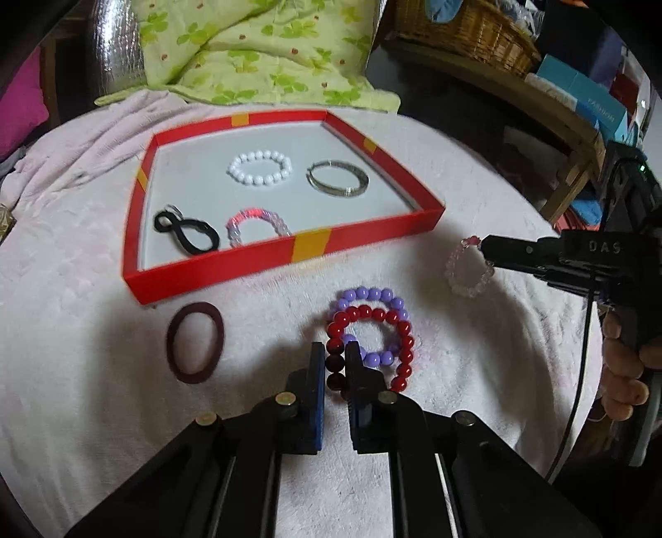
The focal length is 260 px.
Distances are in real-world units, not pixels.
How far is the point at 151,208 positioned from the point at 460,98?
43.51 inches

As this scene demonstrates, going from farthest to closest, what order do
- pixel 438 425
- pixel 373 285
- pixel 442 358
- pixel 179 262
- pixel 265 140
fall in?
pixel 265 140
pixel 373 285
pixel 442 358
pixel 179 262
pixel 438 425

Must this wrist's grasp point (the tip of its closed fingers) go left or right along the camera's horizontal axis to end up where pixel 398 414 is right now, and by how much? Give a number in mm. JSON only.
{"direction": "right", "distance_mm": 22}

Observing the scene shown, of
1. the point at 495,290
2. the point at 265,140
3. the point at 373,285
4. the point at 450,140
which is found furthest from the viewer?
the point at 450,140

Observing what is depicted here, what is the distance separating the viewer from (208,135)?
0.916 ft

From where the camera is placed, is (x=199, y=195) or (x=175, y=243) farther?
(x=199, y=195)

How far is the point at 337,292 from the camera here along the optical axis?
17.5 cm

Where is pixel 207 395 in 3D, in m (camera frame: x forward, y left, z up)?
(0.122, 0.070, -0.063)

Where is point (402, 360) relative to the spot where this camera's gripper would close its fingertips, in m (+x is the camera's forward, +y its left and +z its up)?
(0.016, -0.044, -0.012)

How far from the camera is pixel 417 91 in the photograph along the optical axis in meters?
0.828

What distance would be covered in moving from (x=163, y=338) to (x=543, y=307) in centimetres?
35.8

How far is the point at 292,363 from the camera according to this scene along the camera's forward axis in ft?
0.467

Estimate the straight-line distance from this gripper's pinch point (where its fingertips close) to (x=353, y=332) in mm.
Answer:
32

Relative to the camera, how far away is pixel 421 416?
68 mm

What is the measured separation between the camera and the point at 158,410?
10.8cm

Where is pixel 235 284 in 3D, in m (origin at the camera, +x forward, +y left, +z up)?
(0.167, 0.066, 0.000)

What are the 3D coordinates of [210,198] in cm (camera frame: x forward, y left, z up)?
(20.2, 10.8, 7.7)

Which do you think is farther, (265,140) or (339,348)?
(265,140)

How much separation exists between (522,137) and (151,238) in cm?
98.6

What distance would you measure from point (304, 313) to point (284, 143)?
238 millimetres

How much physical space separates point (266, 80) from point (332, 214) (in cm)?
56.5

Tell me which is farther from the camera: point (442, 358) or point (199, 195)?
point (199, 195)

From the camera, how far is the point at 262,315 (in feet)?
0.515

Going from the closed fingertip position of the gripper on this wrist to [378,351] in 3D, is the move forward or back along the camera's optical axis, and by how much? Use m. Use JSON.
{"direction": "forward", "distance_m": 0.022}

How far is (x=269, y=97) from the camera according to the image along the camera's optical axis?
1.468ft

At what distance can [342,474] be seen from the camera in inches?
4.27

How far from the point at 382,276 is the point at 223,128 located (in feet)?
0.993
